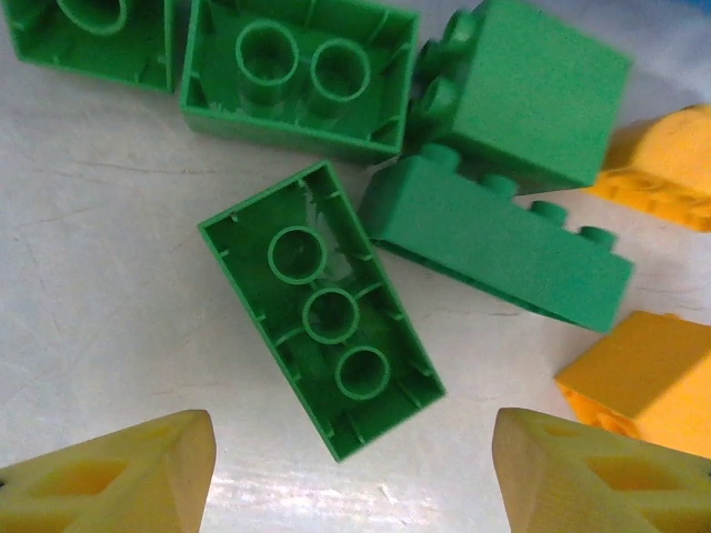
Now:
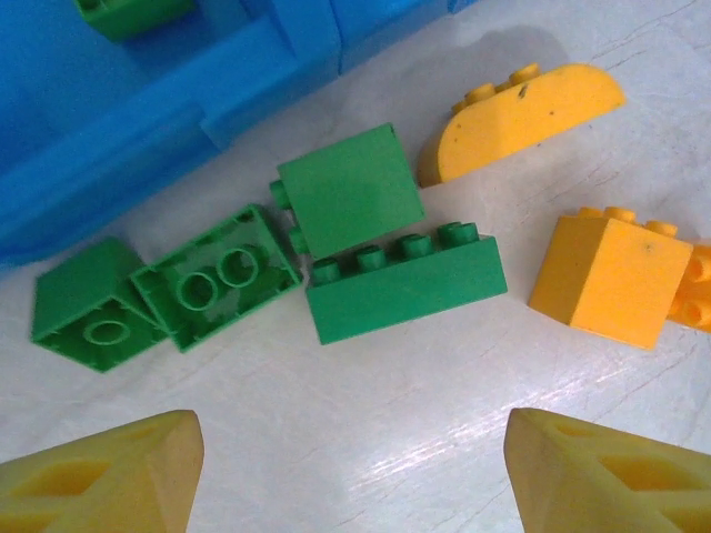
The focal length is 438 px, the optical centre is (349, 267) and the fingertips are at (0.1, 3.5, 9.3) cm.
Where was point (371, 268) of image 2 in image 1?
[497, 193]
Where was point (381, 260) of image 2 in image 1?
[511, 193]
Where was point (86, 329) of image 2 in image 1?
out of view
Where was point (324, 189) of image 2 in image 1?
[534, 59]
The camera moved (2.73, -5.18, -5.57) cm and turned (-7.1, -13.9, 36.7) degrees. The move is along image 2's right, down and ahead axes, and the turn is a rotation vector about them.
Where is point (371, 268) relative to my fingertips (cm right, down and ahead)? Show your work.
In image 1: (497, 193)
Lens distortion: small
With the camera's turn undone = (497, 193) rotated by (7.1, 13.9, -36.7) degrees = (523, 6)
Shift in y = 6 - 268 = -262 px
Pixels from centre = 6 - 267 = -261 px
Depth = (focal length * move down - pixels from centre * move ahead) / shift = (438 * (-5.18) - (-261) * (-5.57)) / (-262) = (-2268.84 - 1453.77) / (-262) = -3722.61 / (-262) = 14.2 cm
Right of the camera = (x - centre x) * depth / focal length = (371 - 349) * 14.2 / 438 = 0.7 cm
Down from the camera = (y - centre y) * depth / focal length = (268 - 267) * 14.2 / 438 = 0.0 cm
Offset = (right, down, depth) - fingertips = (0.7, 0.0, 14.2) - (0.1, 3.5, 9.3) = (0.6, -3.5, 4.9) cm
Would the fingertips close on that exact spot? no
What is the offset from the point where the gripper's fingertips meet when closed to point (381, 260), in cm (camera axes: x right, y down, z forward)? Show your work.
In image 1: (511, 193)
Lens distortion: small
With the camera's turn undone = (511, 193) rotated by (7.1, 13.9, -36.7) degrees = (537, -6)
Shift in y = -6 - 260 = -266 px
Pixels from centre = -6 - 267 = -273 px
Depth = (focal length * move down - pixels from centre * move ahead) / shift = (438 * (-5.18) - (-273) * (-5.57)) / (-266) = (-2268.84 - 1520.61) / (-266) = -3789.45 / (-266) = 14.2 cm
Right of the camera = (x - centre x) * depth / focal length = (381 - 349) * 14.2 / 438 = 1.0 cm
Down from the camera = (y - centre y) * depth / focal length = (260 - 267) * 14.2 / 438 = -0.2 cm
Offset = (right, down, depth) - fingertips = (1.0, -0.2, 14.2) - (0.1, 3.5, 9.3) = (0.9, -3.7, 4.9) cm
Would the fingertips close on that exact spot? no
